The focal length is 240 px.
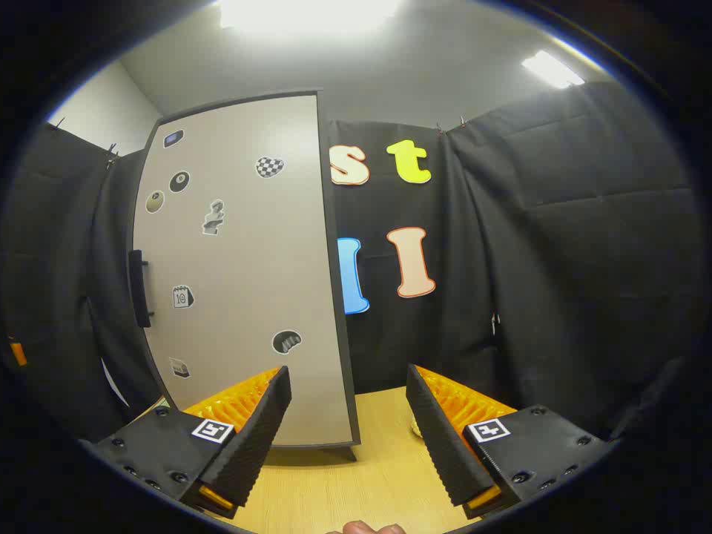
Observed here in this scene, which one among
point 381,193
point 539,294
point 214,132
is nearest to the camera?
point 214,132

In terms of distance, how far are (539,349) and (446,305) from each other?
0.459 meters

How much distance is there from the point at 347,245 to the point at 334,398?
600 millimetres

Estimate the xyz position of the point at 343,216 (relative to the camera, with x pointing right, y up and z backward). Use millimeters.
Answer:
(-46, 215, -882)

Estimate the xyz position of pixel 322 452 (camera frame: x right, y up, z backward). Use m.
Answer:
(-0.081, -0.535, -0.423)

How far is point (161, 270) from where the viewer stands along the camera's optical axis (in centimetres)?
30.6

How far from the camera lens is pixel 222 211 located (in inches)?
12.86

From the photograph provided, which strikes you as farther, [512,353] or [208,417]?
[512,353]

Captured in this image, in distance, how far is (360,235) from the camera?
2.938 feet

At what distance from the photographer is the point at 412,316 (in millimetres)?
922

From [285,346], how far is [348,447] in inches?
15.90

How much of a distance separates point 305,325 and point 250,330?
8.9cm

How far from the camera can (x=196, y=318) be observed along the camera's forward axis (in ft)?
1.042

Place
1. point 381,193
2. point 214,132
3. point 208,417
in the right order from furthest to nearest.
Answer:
point 381,193
point 214,132
point 208,417

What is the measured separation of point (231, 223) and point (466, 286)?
0.902m

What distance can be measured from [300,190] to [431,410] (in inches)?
13.98

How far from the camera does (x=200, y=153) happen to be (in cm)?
32.0

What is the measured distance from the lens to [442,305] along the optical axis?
956 mm

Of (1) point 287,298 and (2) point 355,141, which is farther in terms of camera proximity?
(2) point 355,141

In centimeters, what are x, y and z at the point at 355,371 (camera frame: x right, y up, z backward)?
(0.1, -45.6, -83.9)

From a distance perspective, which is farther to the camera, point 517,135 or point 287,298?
point 517,135

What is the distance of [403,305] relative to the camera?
3.001 feet

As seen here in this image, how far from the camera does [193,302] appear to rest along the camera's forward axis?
318 mm
